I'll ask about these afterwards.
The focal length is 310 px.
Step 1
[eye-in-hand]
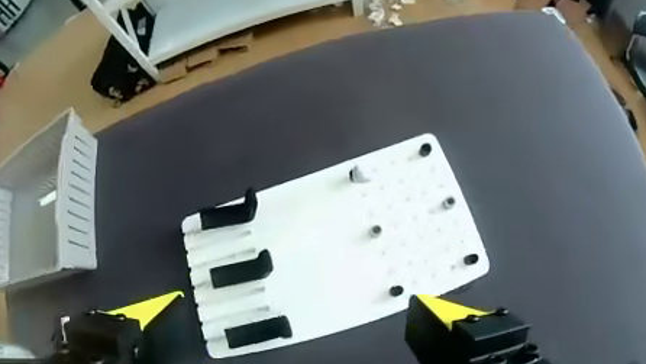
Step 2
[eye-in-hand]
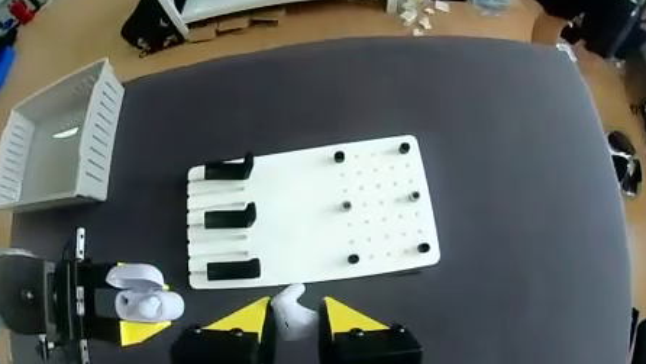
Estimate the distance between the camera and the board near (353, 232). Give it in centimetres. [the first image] 29.5
